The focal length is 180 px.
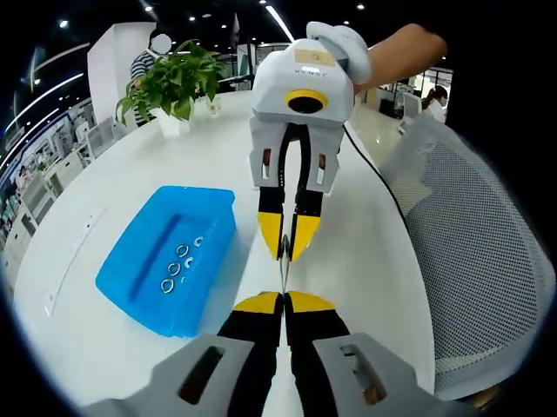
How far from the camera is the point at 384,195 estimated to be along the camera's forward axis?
0.941 ft

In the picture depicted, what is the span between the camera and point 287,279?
0.183 meters

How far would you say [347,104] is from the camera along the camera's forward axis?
104mm

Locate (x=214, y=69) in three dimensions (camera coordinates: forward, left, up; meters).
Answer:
(0.440, 0.221, 0.459)

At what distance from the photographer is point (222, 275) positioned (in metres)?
0.185

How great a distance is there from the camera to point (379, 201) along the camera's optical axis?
0.273 metres

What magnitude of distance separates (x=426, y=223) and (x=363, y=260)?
155 millimetres

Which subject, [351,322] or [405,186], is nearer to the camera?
[351,322]

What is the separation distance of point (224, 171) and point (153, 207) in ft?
0.544

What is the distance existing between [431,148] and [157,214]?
1.531 feet

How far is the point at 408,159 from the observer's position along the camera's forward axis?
0.968 ft

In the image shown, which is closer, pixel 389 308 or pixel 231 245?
pixel 389 308

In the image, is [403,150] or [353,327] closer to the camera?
[353,327]

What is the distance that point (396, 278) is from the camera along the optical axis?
0.174 m

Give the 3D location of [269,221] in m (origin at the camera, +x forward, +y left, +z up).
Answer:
(0.159, 0.011, -0.010)

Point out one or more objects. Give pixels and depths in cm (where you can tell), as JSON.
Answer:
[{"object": "tweezers", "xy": [285, 268], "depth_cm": 19.2}, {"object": "container", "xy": [152, 269], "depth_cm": 17.8}, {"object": "mesh chair", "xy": [473, 261]}]

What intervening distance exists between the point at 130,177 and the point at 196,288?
0.413m

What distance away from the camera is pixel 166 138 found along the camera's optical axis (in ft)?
1.762
